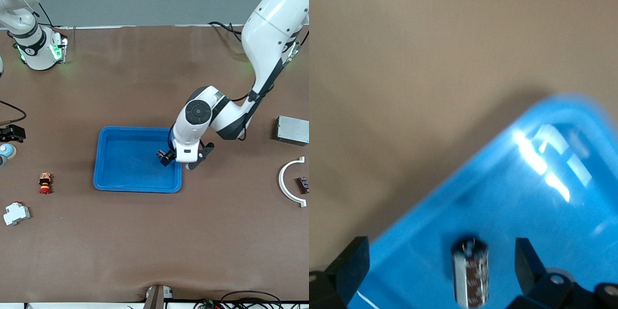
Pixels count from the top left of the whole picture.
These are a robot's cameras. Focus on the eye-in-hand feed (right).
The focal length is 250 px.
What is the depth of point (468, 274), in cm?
19.0
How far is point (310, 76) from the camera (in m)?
0.175
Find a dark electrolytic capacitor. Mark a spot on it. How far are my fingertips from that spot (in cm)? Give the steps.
Where the fingertips would meet: at (442, 251), depth ≈ 16.4 cm
Dark electrolytic capacitor: at (470, 273), depth ≈ 19.0 cm
Forward = object depth − fingertip depth = 19.0 − 16.4 = 2.6 cm
Right of the fingertips ≈ 2.0 cm
Down from the fingertips ≈ 2.7 cm
Distance = √(forward² + right² + down²) = √(2.6² + 2.0² + 2.7²) = 4.2 cm
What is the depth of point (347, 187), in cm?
19.5
